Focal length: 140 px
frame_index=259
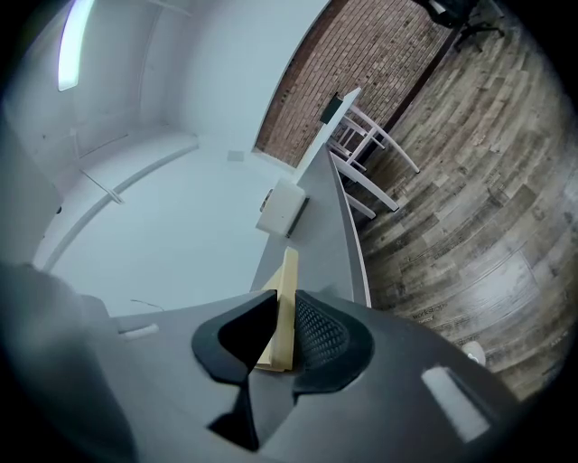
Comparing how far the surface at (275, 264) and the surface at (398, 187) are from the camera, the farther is the surface at (398, 187).
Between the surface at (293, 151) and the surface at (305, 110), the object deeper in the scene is the surface at (293, 151).
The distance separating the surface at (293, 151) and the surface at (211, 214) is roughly 127cm.
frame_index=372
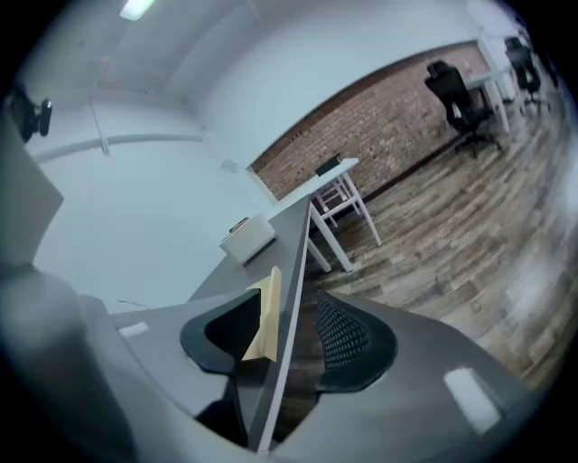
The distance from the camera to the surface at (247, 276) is 42cm.
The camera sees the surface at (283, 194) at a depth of 187cm.
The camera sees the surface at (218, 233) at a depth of 105cm.
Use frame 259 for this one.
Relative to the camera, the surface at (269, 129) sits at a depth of 146cm.
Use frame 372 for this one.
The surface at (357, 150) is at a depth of 142cm.
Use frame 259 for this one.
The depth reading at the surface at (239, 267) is 83cm.
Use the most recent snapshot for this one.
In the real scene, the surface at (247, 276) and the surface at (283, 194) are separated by 158cm, point to point.
